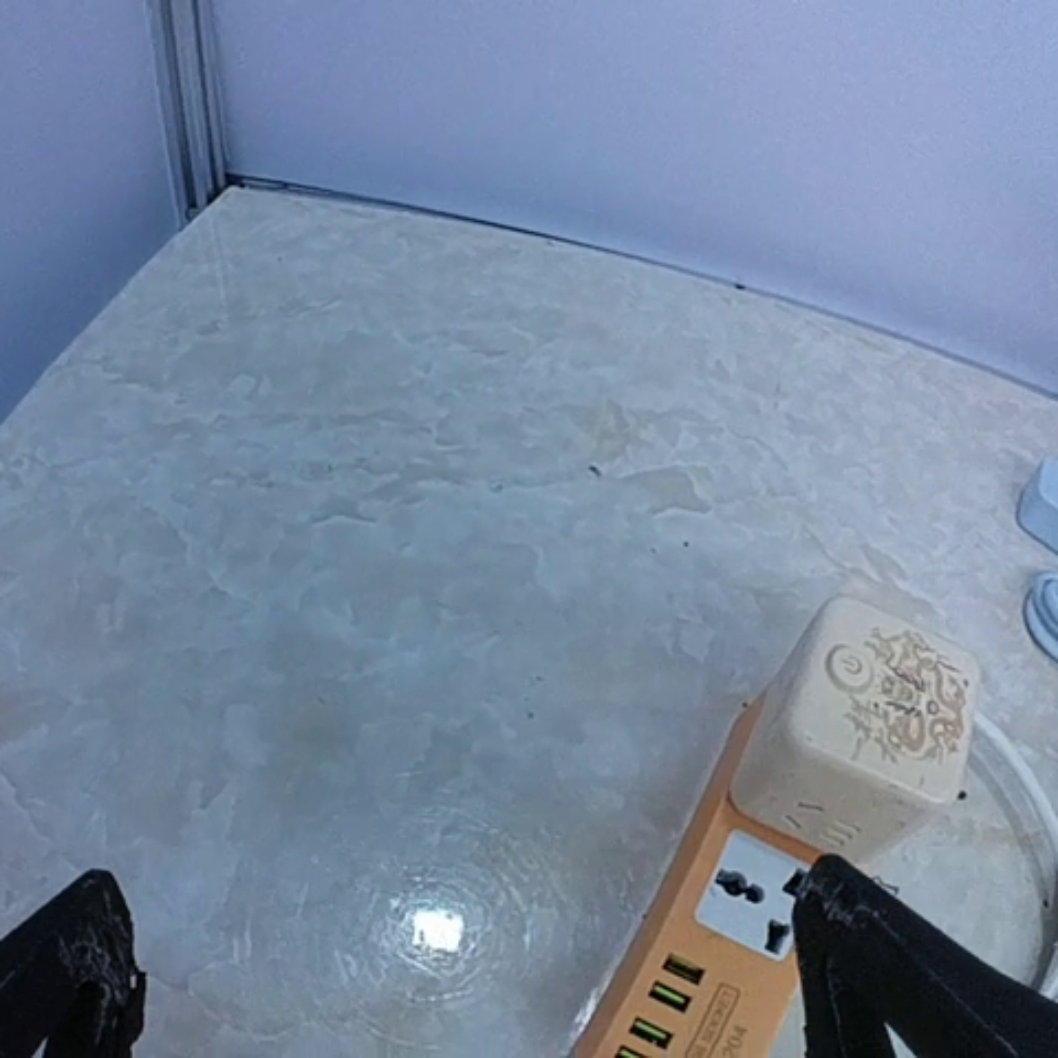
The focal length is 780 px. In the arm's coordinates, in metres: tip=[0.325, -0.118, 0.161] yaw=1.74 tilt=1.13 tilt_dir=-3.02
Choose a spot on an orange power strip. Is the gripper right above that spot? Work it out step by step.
Orange power strip: pixel (693, 992)
Where the gripper would land: (417, 996)
Offset right in the picture ≈ 0.078 m
Offset up in the picture ≈ -0.006 m
Picture right, in the arm's axes = (cos(yaw), sin(yaw)) = (cos(1.74), sin(1.74)) = (-0.168, 0.986)
Picture up, in the arm's axes = (-sin(yaw), cos(yaw)) = (-0.986, -0.168)
Move = offset right · picture right + offset up · picture up = 0.078 · (-0.168, 0.986) + (-0.006) · (-0.986, -0.168) = (-0.007, 0.078) m
Goal = tip + move = (0.325, -0.118) + (-0.007, 0.078) = (0.318, -0.040) m
Length of the move = √((-0.007)² + 0.078²) = 0.078 m
Lined up (within 0.02 m)? 0.078 ≥ 0.02, so no
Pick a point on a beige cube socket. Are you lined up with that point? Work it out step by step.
Beige cube socket: pixel (858, 748)
Where the gripper would land: (417, 996)
Offset right in the picture ≈ 0.110 m
Offset up in the picture ≈ 0.046 m
Picture right, in the arm's axes = (cos(yaw), sin(yaw)) = (cos(1.74), sin(1.74)) = (-0.168, 0.986)
Picture up, in the arm's axes = (-sin(yaw), cos(yaw)) = (-0.986, -0.168)
Move = offset right · picture right + offset up · picture up = 0.110 · (-0.168, 0.986) + 0.046 · (-0.986, -0.168) = (-0.064, 0.101) m
Goal = tip + move = (0.325, -0.118) + (-0.064, 0.101) = (0.261, -0.017) m
Length of the move = √((-0.064)² + 0.101²) = 0.120 m
Lined up (within 0.02 m)? 0.120 ≥ 0.02, so no
